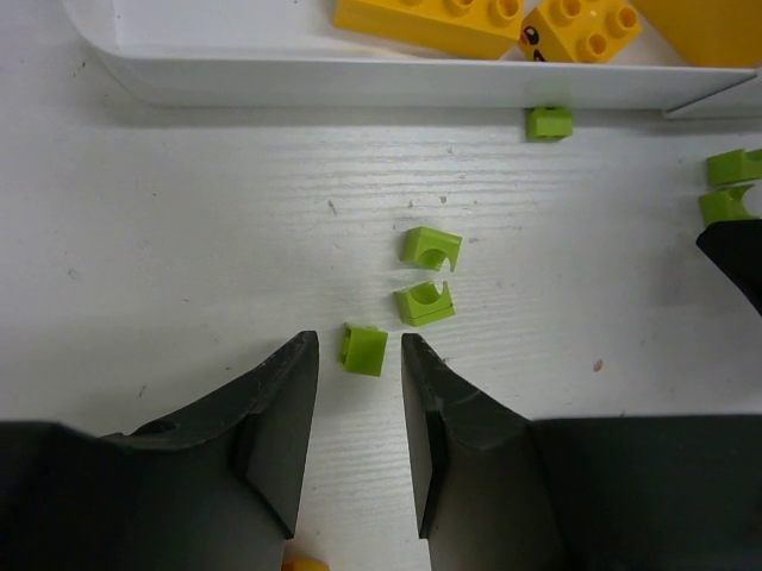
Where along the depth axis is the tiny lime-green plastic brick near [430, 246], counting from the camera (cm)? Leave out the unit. 16.3
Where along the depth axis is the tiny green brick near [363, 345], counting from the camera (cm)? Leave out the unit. 16.7
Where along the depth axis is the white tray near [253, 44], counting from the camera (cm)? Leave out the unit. 16.0
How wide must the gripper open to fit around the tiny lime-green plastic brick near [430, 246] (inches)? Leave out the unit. 0.8
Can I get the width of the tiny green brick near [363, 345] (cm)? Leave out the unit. 1.5
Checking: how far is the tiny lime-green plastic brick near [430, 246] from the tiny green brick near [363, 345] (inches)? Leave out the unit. 1.7
